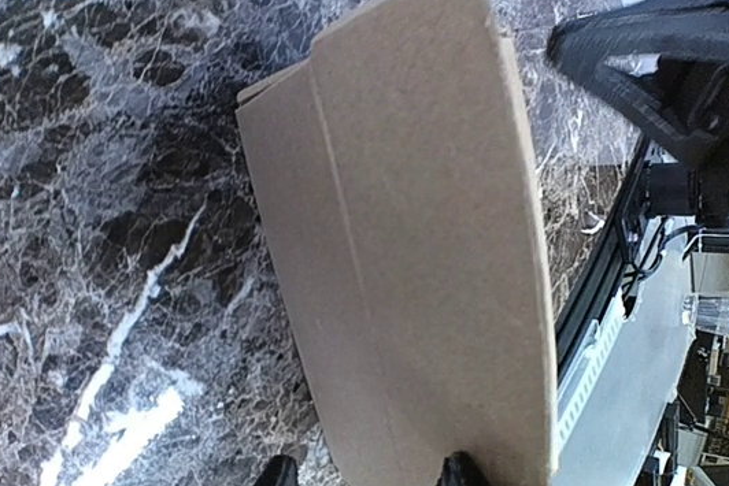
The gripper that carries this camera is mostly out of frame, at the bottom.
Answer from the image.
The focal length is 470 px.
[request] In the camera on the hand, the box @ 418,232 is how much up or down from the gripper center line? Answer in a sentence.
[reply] The tool-frame vertical offset from the gripper line to the box @ 418,232 comes out to 5.1 cm up.
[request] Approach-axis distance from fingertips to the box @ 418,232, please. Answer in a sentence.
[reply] The box @ 418,232 lies ahead of the gripper tips, along the gripper axis, by 1.5 cm.
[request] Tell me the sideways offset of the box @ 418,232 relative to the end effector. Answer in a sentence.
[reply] Measured left/right from the fingertips, the box @ 418,232 sits 0.7 cm right.
